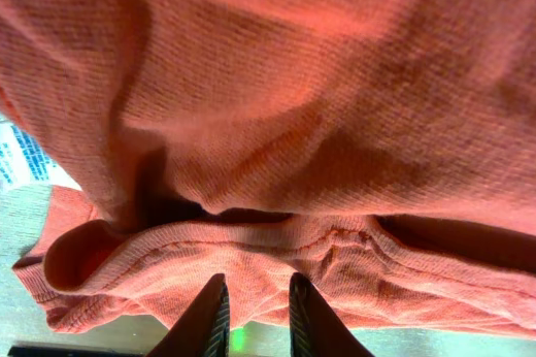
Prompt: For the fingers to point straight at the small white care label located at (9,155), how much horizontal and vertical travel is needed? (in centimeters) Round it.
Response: Left by 8 centimeters and up by 3 centimeters

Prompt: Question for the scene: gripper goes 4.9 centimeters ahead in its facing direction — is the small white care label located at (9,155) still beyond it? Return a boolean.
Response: False

